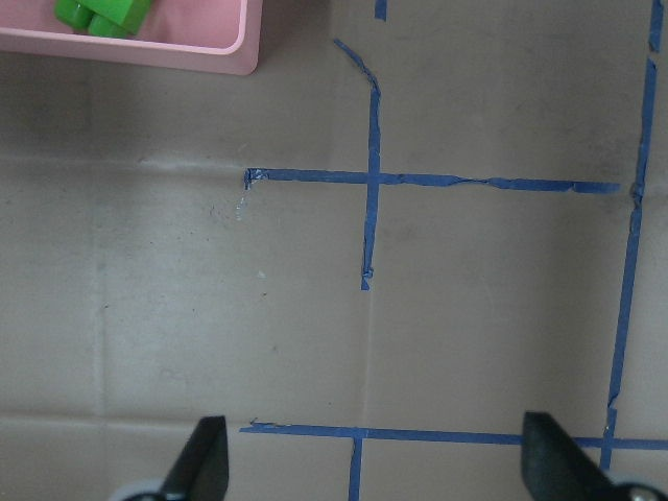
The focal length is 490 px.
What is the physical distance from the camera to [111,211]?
1.445 feet

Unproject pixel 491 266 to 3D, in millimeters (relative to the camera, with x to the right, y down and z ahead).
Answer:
(141, 15, 443)

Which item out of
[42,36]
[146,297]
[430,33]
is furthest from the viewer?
[146,297]

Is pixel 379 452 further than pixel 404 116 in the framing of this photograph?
Yes

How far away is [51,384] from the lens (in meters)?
0.461

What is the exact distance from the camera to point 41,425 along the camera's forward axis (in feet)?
1.531

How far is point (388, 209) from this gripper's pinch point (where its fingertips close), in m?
0.295

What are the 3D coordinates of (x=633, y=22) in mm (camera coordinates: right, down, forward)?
(256, -197, 415)

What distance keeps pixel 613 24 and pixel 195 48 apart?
1.148 feet

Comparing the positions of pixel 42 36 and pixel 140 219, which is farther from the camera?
pixel 140 219

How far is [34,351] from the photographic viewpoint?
0.457m

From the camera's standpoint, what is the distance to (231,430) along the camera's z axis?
0.465 metres

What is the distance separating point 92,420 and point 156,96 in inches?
12.23

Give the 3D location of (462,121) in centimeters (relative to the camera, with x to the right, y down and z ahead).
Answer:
(11.1, -11.3, 42.7)

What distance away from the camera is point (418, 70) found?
0.422 m

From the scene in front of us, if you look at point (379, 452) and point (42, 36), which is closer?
point (42, 36)

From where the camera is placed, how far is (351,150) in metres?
0.431

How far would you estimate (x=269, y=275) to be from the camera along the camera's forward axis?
1.463 feet

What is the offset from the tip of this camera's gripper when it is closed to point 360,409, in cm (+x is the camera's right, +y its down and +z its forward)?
(1.1, 9.4, 30.1)

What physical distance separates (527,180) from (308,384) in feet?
0.901

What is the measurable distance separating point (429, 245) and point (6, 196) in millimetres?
387

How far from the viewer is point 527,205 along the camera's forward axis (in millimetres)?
436

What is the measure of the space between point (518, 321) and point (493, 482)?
161 millimetres

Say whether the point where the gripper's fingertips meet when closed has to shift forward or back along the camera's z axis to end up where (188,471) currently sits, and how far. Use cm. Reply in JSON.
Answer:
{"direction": "back", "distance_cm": 4.6}

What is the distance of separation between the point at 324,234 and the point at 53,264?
251mm

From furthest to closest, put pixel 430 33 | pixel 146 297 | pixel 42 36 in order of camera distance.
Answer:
pixel 146 297
pixel 430 33
pixel 42 36

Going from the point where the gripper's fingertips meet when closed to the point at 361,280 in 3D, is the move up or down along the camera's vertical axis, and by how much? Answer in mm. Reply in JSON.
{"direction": "up", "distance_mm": 30}
